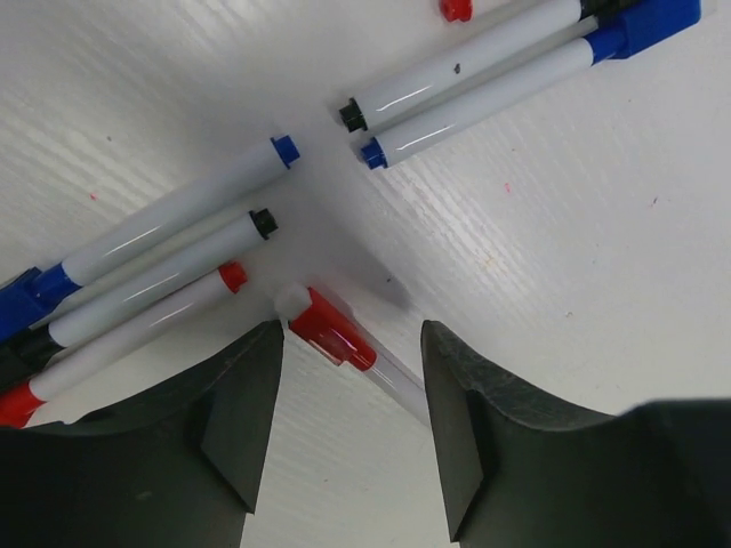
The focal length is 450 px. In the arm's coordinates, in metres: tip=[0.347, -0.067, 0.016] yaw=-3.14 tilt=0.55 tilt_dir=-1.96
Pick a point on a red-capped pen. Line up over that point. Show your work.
Red-capped pen: at (331, 333)
Where the gripper would land: (350, 327)
Error right in the image ≈ -0.007 m
Error up in the image ≈ -0.001 m
Image right, in the arm's axes = (cos(yaw), sin(yaw)) = (cos(-3.14), sin(-3.14)) = (-1.000, -0.002)
Image up, in the arm's axes = (-sin(yaw), cos(yaw)) = (0.002, -1.000)
Move = error right × image right + error up × image up = -0.007 × (-1.000, -0.002) + (-0.001) × (0.002, -1.000) = (0.007, 0.001) m
Target = tip + move = (0.347, -0.067) + (0.007, 0.001) = (0.354, -0.066) m
Distance to move = √(0.007² + 0.001²) = 0.007 m
Lined up to begin with (within 0.02 m)? 0.007 < 0.02, so yes
